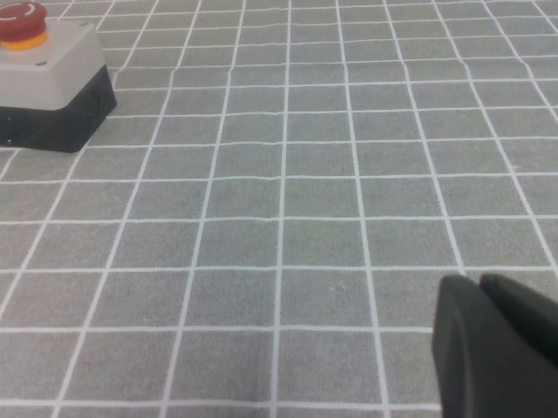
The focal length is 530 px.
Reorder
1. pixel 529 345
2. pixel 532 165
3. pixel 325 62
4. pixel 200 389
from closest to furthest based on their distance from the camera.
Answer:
pixel 529 345 → pixel 200 389 → pixel 532 165 → pixel 325 62

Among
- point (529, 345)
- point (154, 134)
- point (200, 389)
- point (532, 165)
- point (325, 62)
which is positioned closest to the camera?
point (529, 345)

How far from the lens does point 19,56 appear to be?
344mm

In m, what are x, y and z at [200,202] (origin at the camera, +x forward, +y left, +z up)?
(0.330, 0.045, 0.008)

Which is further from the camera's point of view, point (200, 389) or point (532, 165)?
point (532, 165)

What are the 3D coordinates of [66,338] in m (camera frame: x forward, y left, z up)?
(0.261, 0.101, -0.061)

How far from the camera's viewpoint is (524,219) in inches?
11.92

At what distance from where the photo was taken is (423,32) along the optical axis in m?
0.484

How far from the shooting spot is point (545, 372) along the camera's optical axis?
0.238 feet

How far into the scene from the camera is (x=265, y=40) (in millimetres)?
492

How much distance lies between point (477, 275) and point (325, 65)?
24.4 cm

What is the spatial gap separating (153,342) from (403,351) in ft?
0.389

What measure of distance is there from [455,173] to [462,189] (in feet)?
0.050

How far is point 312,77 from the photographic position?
0.436 metres

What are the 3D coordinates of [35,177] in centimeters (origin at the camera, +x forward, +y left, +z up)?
(35.8, 15.9, 2.6)

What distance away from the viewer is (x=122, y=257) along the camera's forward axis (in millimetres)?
299

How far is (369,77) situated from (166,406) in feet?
1.007

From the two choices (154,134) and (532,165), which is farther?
(154,134)

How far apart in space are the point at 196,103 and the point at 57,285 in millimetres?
190

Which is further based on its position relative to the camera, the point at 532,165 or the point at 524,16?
the point at 524,16

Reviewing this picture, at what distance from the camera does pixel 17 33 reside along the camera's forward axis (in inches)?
13.42

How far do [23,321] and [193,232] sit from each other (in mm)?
100

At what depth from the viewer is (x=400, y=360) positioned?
0.241 m
